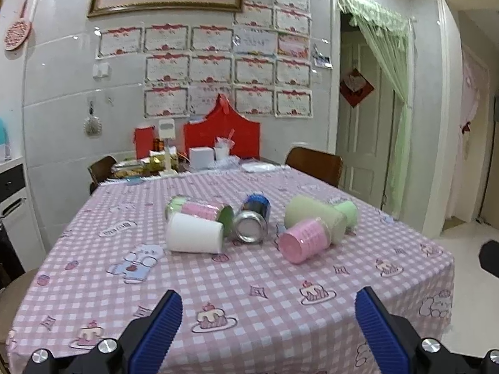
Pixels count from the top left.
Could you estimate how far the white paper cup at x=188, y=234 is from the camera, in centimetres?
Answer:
around 41.2 centimetres
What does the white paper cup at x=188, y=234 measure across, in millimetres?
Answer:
around 60 millimetres
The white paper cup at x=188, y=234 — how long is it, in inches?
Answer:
around 3.7 inches
